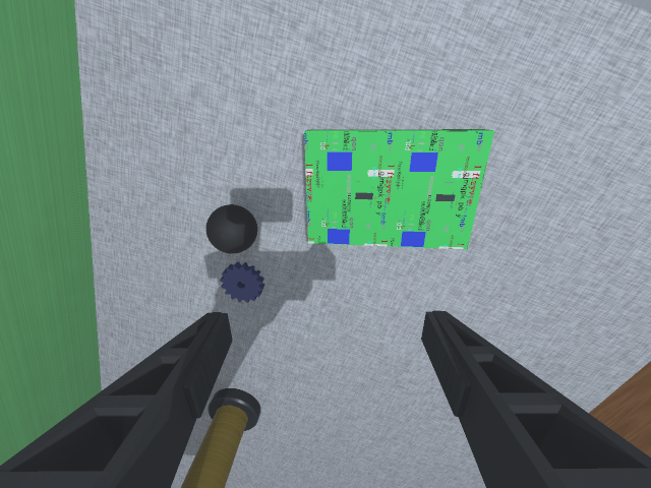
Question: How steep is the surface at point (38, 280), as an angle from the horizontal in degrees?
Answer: 90

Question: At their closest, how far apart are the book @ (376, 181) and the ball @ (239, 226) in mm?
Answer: 59

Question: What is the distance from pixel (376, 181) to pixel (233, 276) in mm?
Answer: 221

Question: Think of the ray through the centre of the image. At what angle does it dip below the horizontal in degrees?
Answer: 64

